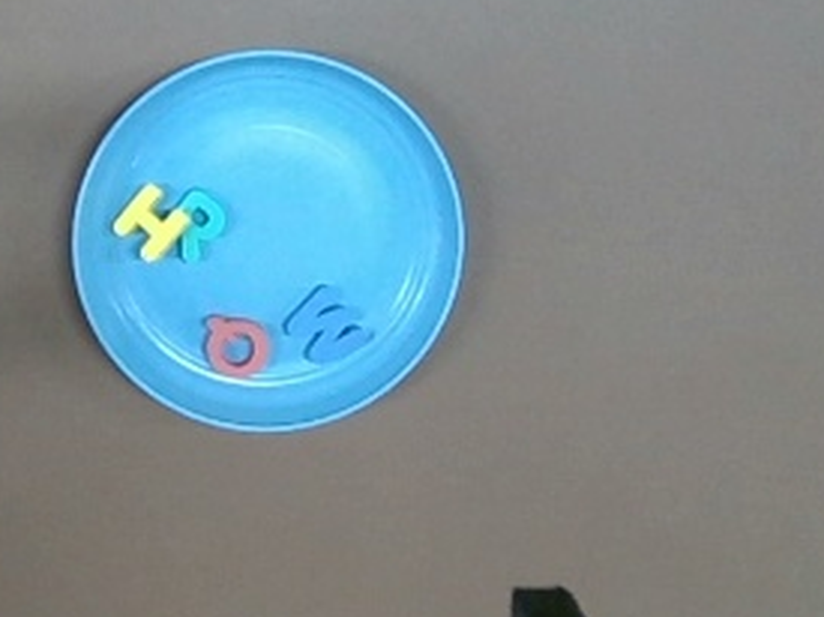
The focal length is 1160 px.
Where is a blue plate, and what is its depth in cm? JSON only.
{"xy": [265, 247], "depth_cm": 60.4}
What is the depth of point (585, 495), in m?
0.639
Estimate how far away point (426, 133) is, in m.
0.574
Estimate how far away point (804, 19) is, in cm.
59.3
